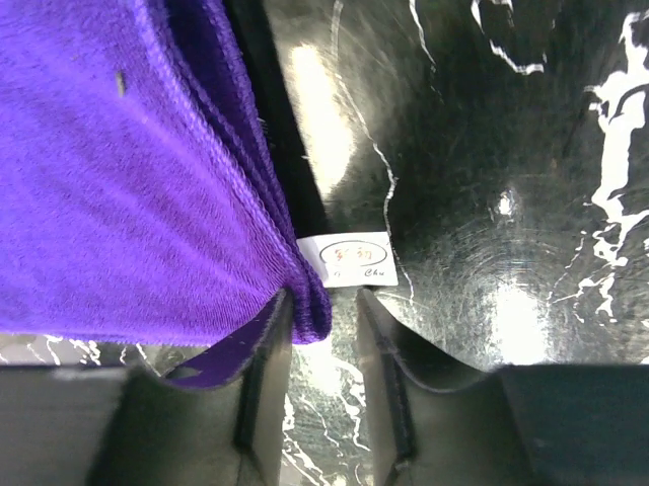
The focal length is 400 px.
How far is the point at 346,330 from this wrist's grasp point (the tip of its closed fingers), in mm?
28

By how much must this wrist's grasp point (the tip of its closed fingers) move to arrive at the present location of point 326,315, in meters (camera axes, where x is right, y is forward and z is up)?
(0.001, 0.007, -0.007)

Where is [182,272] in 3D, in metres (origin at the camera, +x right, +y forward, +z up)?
(-0.061, 0.165, -0.011)

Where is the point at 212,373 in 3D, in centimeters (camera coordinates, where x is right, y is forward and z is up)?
(-2.2, 7.4, -2.4)

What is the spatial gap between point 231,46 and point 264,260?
0.233 ft

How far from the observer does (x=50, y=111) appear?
0.449ft

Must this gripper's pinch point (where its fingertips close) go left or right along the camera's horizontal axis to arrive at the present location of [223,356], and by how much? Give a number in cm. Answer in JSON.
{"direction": "left", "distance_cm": 2.1}

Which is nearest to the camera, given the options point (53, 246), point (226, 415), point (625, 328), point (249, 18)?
point (226, 415)

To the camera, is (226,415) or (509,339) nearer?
(226,415)

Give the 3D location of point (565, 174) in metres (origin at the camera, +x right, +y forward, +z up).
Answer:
(0.064, 0.106, 0.020)

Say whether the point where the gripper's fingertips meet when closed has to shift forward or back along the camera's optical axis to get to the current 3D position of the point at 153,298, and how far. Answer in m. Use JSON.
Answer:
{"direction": "forward", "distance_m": 0.032}

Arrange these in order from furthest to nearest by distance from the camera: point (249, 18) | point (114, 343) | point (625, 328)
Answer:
point (114, 343)
point (625, 328)
point (249, 18)

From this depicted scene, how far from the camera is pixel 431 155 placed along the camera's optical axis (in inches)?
4.49

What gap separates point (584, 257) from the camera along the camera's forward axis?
11.8cm

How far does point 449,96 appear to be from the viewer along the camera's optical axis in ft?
0.34

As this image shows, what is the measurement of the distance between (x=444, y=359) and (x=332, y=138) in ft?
0.24

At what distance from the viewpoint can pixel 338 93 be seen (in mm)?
112

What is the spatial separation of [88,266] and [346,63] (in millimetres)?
149

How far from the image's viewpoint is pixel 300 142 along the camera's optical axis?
124 millimetres

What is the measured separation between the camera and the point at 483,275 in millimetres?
132

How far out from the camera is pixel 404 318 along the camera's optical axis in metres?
0.15

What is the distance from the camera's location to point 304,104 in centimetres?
11.7

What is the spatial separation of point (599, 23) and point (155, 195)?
0.14 meters

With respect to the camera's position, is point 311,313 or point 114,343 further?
point 114,343

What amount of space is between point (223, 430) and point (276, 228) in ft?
0.28

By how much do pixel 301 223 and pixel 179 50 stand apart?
65 millimetres
